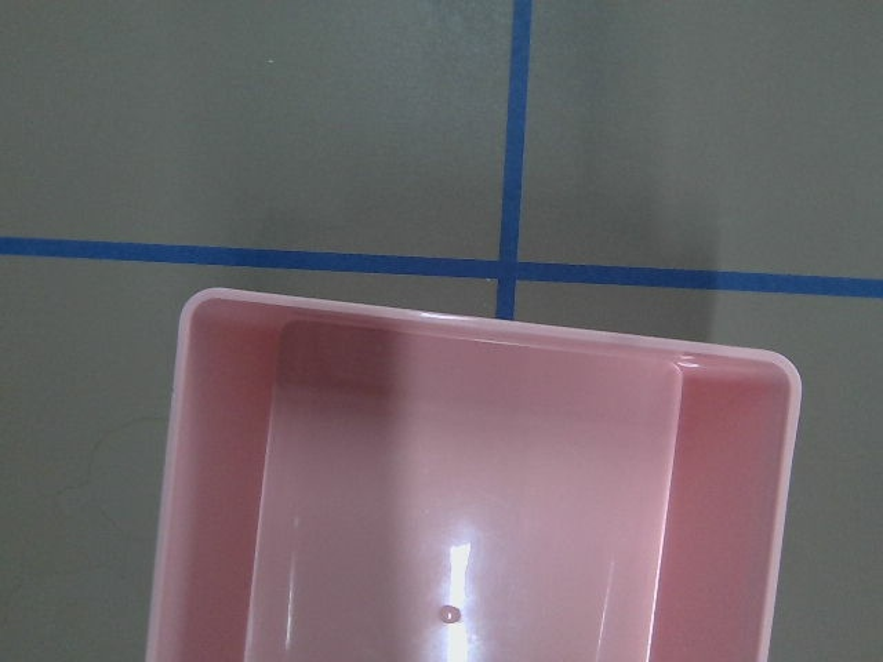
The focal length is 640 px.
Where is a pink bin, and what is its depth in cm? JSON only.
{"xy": [403, 486], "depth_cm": 35.0}
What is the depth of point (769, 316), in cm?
34.5
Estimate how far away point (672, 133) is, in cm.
34.5
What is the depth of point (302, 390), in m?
0.352
